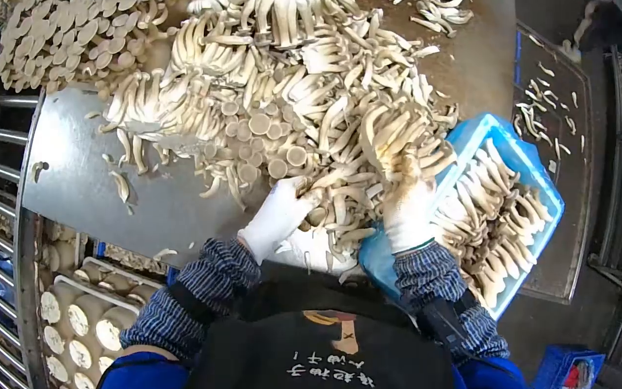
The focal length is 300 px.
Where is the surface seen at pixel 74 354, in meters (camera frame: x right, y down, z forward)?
(-0.831, 0.523, 0.687)

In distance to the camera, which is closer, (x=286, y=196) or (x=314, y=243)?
(x=286, y=196)

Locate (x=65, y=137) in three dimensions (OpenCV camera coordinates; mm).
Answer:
(-661, -179, 607)

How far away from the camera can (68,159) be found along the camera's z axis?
604 millimetres

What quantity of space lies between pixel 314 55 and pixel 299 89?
3.28 inches

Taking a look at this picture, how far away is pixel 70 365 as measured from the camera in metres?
0.682

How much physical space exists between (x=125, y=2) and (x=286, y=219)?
434mm

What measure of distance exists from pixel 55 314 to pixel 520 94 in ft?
5.711

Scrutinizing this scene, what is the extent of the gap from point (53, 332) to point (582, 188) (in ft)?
6.566

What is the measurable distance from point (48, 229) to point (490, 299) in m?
1.483

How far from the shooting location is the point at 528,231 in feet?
1.763

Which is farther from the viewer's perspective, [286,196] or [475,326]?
[286,196]

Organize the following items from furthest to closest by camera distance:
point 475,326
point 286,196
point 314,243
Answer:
point 314,243 > point 286,196 > point 475,326

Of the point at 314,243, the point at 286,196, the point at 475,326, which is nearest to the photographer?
the point at 475,326

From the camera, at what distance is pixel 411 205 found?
394 millimetres

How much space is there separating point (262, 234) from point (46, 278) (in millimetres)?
1244

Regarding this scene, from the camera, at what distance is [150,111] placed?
44.1 centimetres

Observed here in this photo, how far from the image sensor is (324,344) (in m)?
0.305

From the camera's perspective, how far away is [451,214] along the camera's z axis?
0.519 m

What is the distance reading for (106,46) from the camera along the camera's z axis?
1.144 ft

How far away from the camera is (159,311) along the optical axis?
34.2 cm

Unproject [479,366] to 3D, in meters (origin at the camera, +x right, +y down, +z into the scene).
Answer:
(0.200, 0.195, 0.268)

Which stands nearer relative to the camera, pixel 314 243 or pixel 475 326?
pixel 475 326
